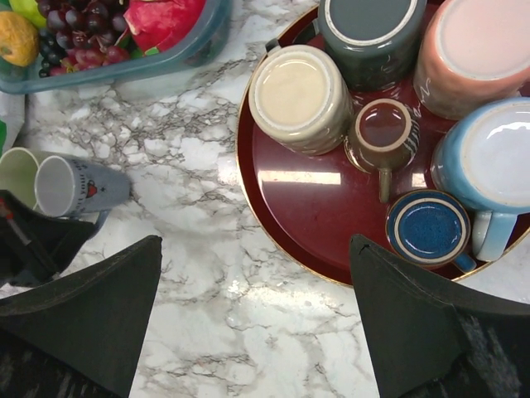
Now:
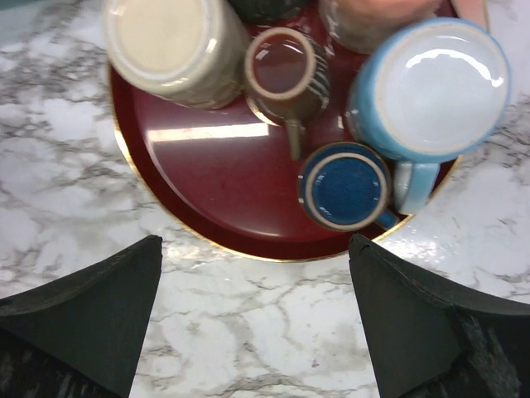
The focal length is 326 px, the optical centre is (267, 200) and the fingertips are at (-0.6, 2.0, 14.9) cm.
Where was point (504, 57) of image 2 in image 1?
out of view
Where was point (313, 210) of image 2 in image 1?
[399, 242]
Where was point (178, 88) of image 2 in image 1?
[299, 137]
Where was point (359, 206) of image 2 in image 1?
[440, 244]
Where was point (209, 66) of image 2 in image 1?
[325, 123]
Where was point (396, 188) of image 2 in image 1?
[475, 236]
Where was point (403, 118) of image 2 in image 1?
[485, 174]
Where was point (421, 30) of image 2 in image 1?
[505, 106]
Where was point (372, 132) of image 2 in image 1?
[455, 183]
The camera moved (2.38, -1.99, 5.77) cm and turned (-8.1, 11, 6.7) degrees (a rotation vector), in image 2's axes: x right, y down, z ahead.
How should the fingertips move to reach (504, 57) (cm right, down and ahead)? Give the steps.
In image 1: out of view, so can't triangulate
Depth ≈ 17.6 cm
Right of the camera ≈ 13.0 cm
Down from the camera ≈ -7.8 cm
Offset = (right, down, depth) − fingertips = (13.0, -7.8, 17.6) − (-0.6, 2.0, 14.9) = (13.6, -9.8, 2.7) cm
Between the fingers? no
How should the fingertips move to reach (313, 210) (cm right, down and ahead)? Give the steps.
In image 1: (399, 242)
Lens distortion: small
Without the rotation = (399, 242) rotated by (8.1, -11, -6.7) degrees = (331, 183)
Disparity in y = 183 − 210 = -27 px
Pixels from centre = 183 − 200 = -17 px
Depth = (focal length × move down − pixels from centre × move ahead) ÷ disparity = (326 × (-1.99) − (-17) × 5.77) ÷ (-27) = (-648.74 − (-98.09)) ÷ (-27) = -550.65 ÷ (-27) = 20.4 cm
Right of the camera = (x − centre x) × depth ÷ focal length = (313 − 267) × 20.4 ÷ 326 = 2.9 cm
Down from the camera = (y − centre y) × depth ÷ focal length = (210 − 200) × 20.4 ÷ 326 = 0.6 cm
Offset = (right, down, depth) − fingertips = (2.9, 0.6, 20.4) − (-0.6, 2.0, 14.9) = (3.5, -1.4, 5.5) cm
Between the fingers? no
